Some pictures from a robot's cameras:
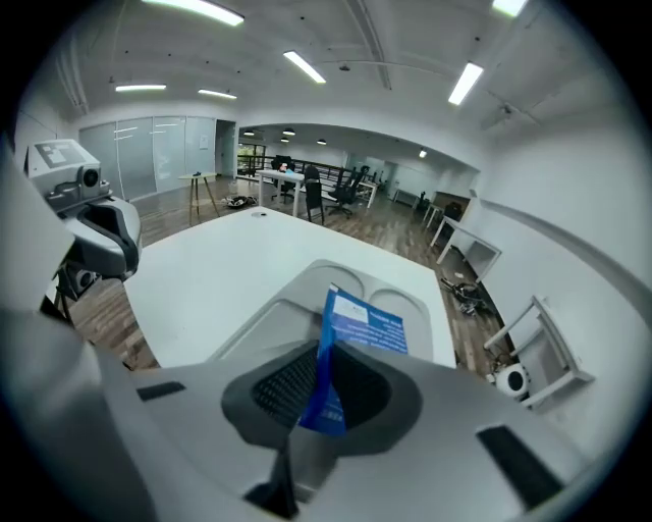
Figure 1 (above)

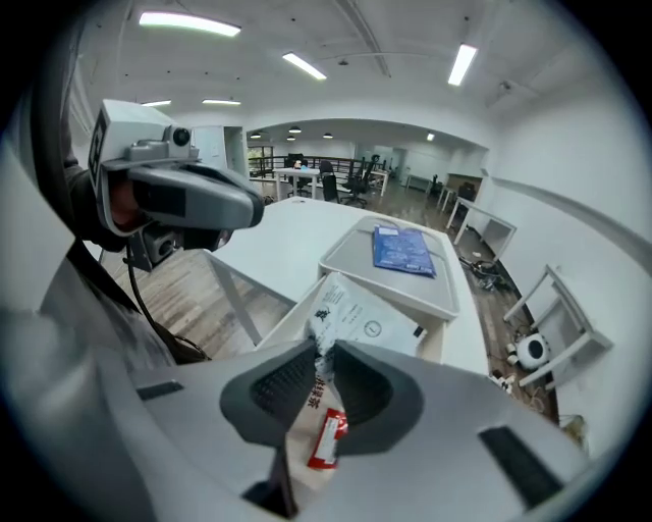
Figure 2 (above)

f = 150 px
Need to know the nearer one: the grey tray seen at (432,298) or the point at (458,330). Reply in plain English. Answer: I'd say the grey tray seen at (432,298).
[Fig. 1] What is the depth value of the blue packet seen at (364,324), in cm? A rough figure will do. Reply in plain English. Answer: The camera is 14 cm from the blue packet seen at (364,324).
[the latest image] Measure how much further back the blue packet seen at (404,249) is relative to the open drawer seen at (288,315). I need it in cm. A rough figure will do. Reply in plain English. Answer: The blue packet seen at (404,249) is farther by 8 cm.
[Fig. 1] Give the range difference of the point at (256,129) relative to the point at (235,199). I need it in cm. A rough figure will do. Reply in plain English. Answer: It's 171 cm farther away.
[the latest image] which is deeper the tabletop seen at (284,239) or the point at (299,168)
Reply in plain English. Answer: It's the point at (299,168).
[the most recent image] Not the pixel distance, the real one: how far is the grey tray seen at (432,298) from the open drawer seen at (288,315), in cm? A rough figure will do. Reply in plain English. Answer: Around 17 cm.
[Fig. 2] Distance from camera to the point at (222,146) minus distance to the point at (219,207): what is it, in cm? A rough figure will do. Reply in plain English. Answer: It's 389 cm farther away.
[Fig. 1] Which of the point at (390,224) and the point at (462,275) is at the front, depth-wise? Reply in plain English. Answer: That's the point at (462,275).
